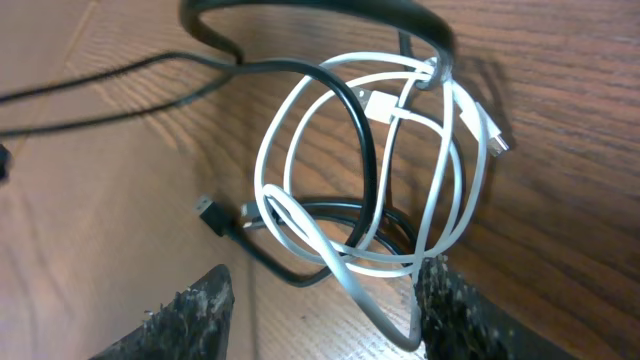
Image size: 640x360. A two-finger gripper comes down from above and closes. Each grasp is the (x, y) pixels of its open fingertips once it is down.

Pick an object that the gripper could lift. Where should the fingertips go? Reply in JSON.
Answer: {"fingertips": [[200, 234], [226, 189]]}

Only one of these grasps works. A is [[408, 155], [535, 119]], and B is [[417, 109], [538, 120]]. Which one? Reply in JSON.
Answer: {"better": "B", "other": "slips"}

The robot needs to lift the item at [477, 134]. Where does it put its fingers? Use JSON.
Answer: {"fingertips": [[428, 134], [509, 127]]}

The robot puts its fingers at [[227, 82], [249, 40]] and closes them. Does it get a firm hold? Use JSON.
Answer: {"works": false, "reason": "misses"}

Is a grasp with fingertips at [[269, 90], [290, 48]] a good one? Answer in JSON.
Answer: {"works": true}

